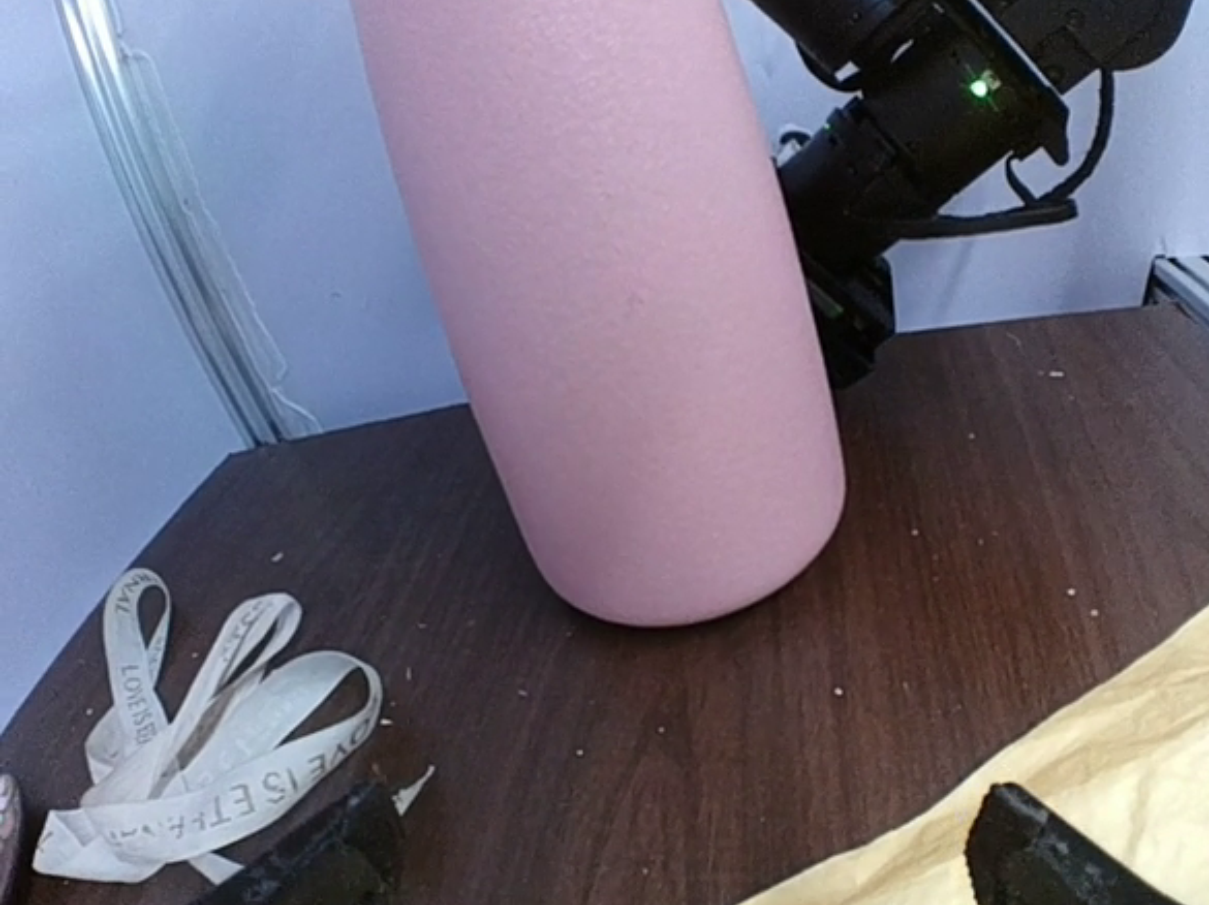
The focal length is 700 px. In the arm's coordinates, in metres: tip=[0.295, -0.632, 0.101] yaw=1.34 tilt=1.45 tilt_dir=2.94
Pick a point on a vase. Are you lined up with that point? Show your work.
Vase: at (621, 288)
Going straight down, the gripper lands: below the image
Offset right in the image ≈ -0.004 m
Offset up in the image ≈ 0.118 m
Image right, in the arm's axes = (cos(yaw), sin(yaw)) = (cos(1.34), sin(1.34)) = (0.229, 0.973)
Image up, in the arm's axes = (-sin(yaw), cos(yaw)) = (-0.973, 0.229)
Move = offset right · image right + offset up · image up = -0.004 · (0.229, 0.973) + 0.118 · (-0.973, 0.229) = (-0.116, 0.023) m
Goal = tip + move = (0.295, -0.632) + (-0.116, 0.023) = (0.179, -0.609) m
Length of the move = √((-0.116)² + 0.023²) = 0.118 m
Lined up (within 0.02 m)? 0.118 ≥ 0.02, so no
